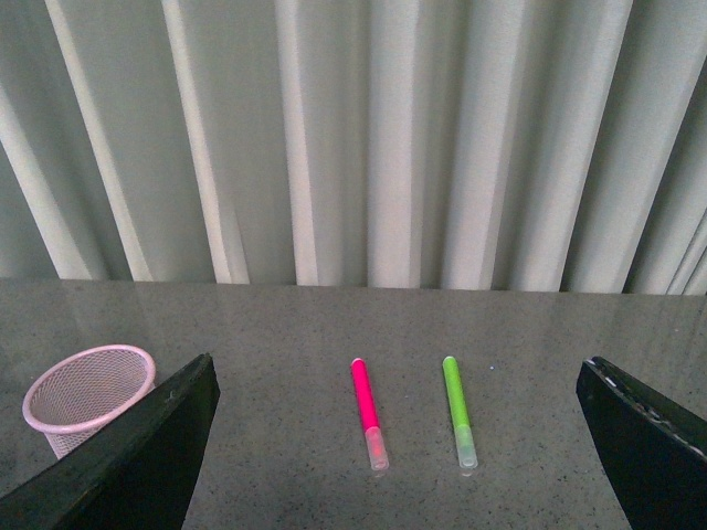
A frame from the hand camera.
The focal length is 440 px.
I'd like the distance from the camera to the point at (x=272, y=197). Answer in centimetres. Maybe 63.6 centimetres.
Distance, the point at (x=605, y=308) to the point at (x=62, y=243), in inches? Close to 30.9 inches.
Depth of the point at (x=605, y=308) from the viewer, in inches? That's 23.6 inches.
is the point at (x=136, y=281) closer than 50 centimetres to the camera Nope
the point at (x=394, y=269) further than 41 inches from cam Nope
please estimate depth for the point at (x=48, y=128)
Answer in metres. The depth is 0.572 metres.
